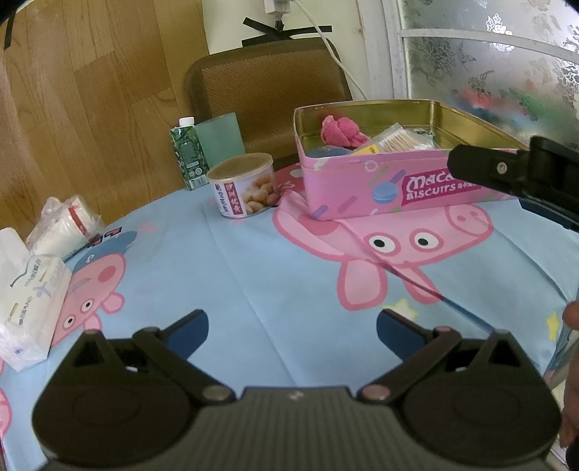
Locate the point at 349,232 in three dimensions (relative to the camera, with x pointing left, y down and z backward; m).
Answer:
(-0.050, -0.013, -0.256)

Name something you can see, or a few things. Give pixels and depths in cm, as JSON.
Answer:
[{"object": "pink soft ball", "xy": [342, 132], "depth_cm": 41.0}, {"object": "cartoon-print tablecloth", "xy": [253, 275], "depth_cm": 23.2}]

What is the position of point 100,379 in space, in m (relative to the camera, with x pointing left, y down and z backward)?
(0.054, 0.036, -0.052)

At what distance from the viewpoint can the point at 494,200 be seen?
265 mm

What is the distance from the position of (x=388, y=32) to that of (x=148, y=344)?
0.783 metres

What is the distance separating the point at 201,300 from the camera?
0.718 feet

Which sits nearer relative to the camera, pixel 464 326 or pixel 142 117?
pixel 464 326

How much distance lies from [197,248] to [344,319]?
7.13 inches

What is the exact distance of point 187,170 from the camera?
0.438 metres

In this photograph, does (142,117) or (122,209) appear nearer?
(142,117)

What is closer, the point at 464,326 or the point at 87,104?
the point at 464,326

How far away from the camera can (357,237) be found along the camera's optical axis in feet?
0.809

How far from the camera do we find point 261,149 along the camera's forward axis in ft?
1.740

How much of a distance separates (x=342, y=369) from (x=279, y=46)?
1.912ft

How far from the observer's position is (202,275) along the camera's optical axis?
0.246 m

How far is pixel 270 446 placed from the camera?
41 mm

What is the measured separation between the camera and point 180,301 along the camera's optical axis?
0.728 ft

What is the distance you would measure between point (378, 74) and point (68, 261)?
824mm
